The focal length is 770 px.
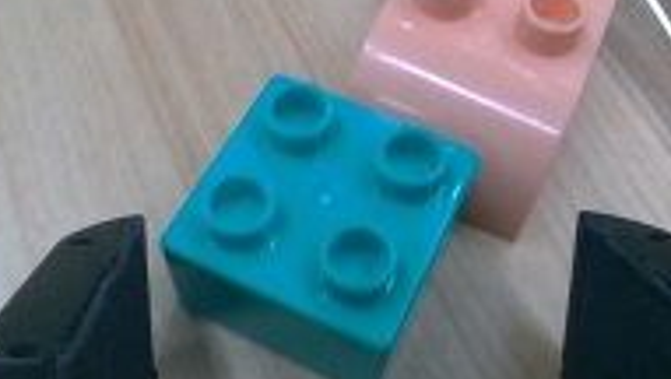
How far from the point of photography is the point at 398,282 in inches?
3.64

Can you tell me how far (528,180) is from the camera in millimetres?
110

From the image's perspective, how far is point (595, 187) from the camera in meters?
0.123

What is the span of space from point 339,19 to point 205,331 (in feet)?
0.208

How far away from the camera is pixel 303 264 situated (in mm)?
93

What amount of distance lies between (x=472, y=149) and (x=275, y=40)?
46 mm

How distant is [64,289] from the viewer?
70 mm

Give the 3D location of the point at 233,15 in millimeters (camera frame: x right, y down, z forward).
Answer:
(-19, -32, 140)

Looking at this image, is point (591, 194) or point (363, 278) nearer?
point (363, 278)

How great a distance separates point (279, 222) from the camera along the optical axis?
0.096 metres

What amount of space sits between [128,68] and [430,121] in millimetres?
55

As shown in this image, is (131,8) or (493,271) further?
(131,8)

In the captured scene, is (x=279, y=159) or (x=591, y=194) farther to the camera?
(x=591, y=194)

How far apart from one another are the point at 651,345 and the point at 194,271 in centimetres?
5.3

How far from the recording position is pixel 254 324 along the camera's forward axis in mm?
101

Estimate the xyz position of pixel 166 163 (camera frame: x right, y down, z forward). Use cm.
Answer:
(-2.7, -0.4, 12.3)

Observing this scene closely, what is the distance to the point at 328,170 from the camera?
0.100m
